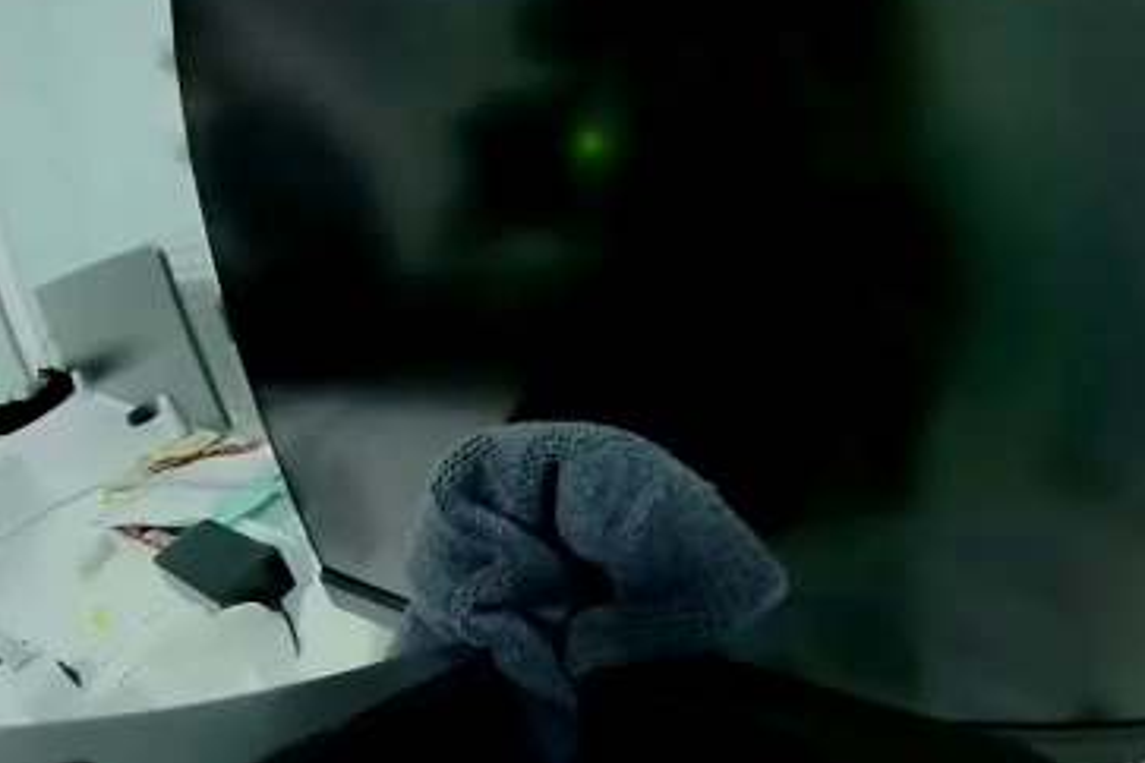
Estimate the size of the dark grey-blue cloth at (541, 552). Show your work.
Real span: about 7.4 cm
Edges: (422, 507), (747, 630)
Apparent span = sqrt((747 - 422)^2 + (630 - 507)^2) = 347 px
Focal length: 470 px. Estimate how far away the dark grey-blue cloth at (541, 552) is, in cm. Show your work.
Depth = focal length * real span / apparent span = 470 * 7.4 / 347 = 10.0 cm
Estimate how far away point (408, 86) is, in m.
0.082
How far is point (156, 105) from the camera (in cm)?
35.7
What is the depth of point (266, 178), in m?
0.105
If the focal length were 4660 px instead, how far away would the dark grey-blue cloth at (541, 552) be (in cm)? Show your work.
Depth = focal length * real span / apparent span = 4660 * 7.4 / 347 = 99.4 cm
